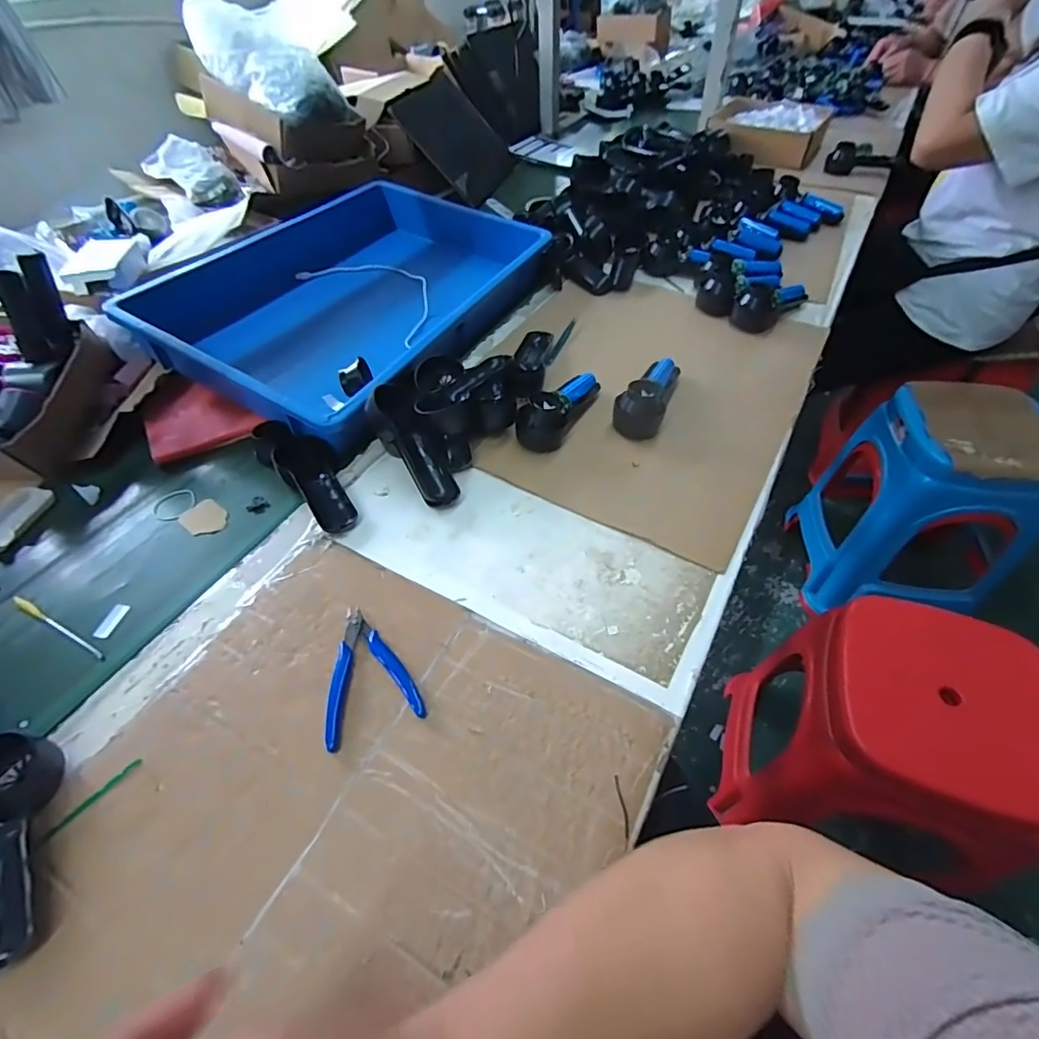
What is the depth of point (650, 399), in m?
0.637
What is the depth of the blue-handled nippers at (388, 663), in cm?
44.5
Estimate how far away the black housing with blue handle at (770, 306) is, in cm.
78.1
